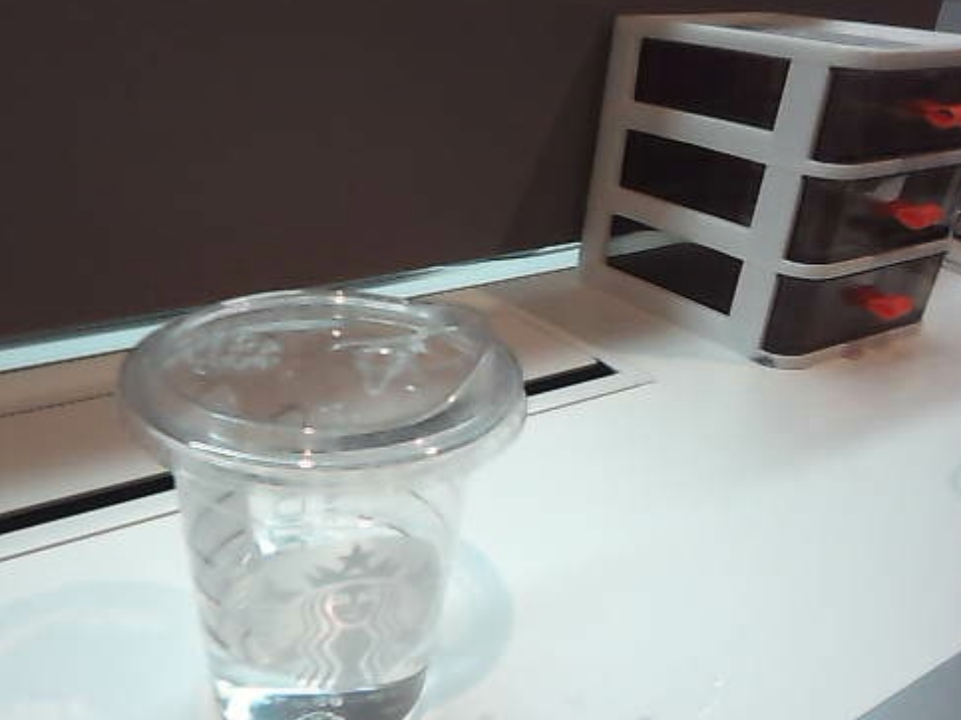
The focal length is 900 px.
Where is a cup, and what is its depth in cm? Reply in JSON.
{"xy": [319, 422], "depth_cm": 19.6}
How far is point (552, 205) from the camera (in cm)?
55.3
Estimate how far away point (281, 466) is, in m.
0.184
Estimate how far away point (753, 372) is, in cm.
47.3
